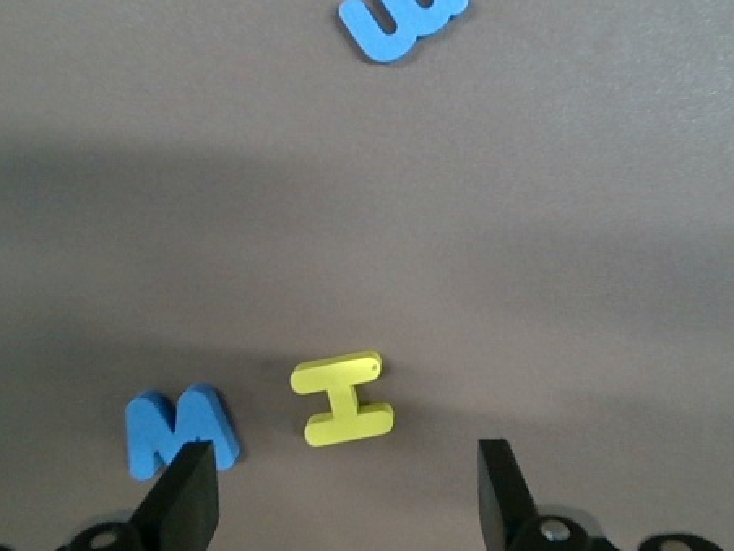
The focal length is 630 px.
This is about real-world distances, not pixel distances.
Q: Checking: how far is the point at (x=512, y=438) from the point at (x=293, y=438)?
A: 8.0 cm.
Q: Estimate the camera's range to the point at (x=120, y=7).
A: 20.3 cm.
Q: Can you tell how far the point at (x=512, y=438) is from the camera?
A: 23.1 cm.
Q: Length of the straight line joining the point at (x=70, y=369) and the point at (x=427, y=358)?
A: 13.0 cm.
Q: Please compute the straight-line distance between the point at (x=539, y=480) and the point at (x=120, y=7).
A: 22.1 cm.
Q: Report the depth value at the point at (x=539, y=480).
A: 23.4 cm.
